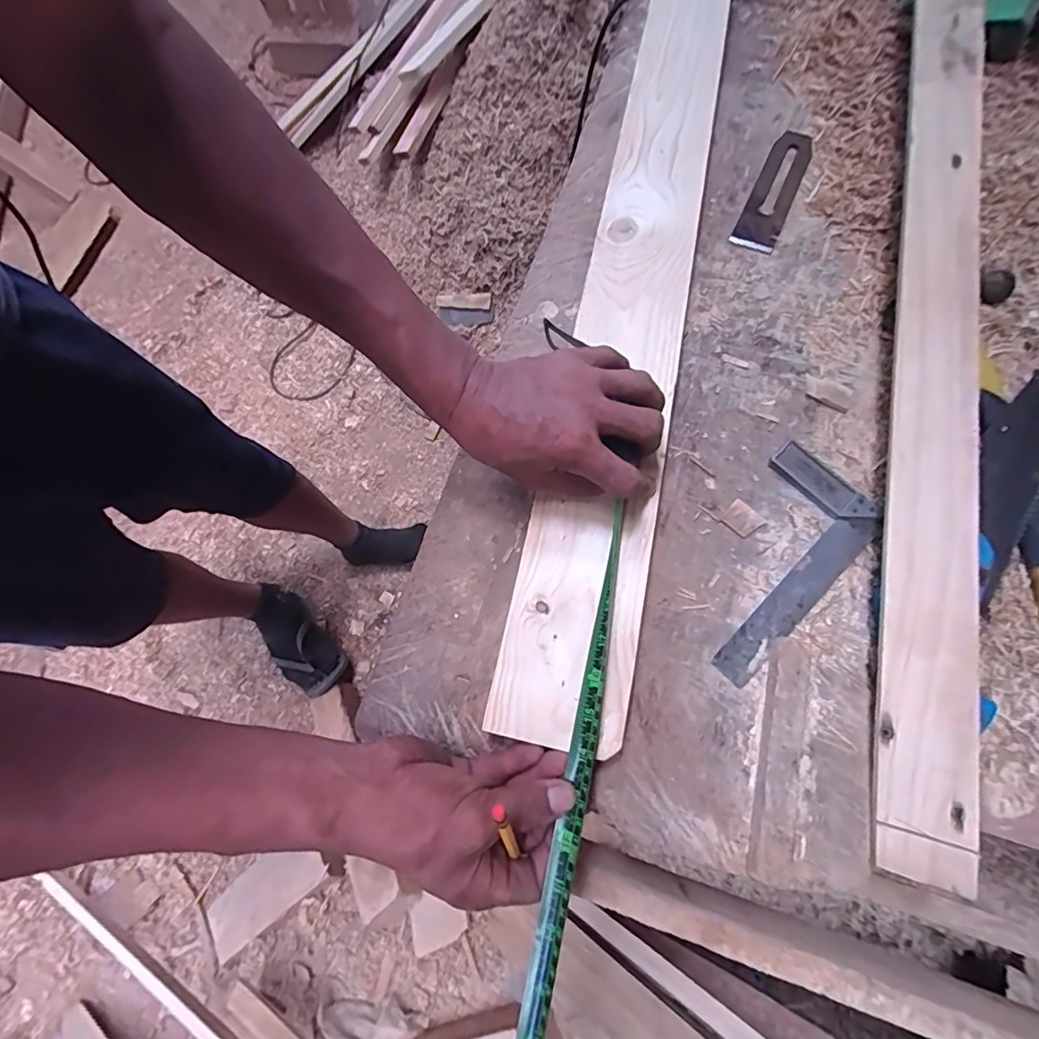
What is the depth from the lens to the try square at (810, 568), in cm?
39.7
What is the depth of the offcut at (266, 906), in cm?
85.0
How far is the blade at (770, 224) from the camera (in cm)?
54.0
